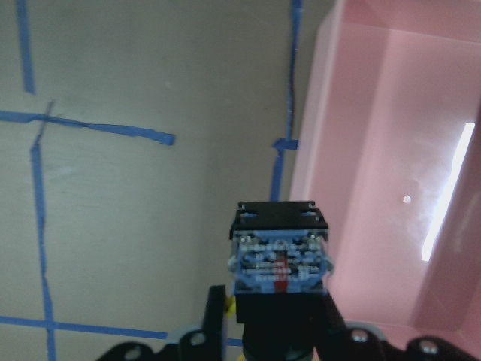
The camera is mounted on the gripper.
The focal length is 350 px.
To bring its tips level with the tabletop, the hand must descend 19 centimetres.
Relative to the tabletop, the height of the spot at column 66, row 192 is 0 centimetres.
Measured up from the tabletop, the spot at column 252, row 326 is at 22 centimetres.
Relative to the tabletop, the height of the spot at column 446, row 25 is 2 centimetres.
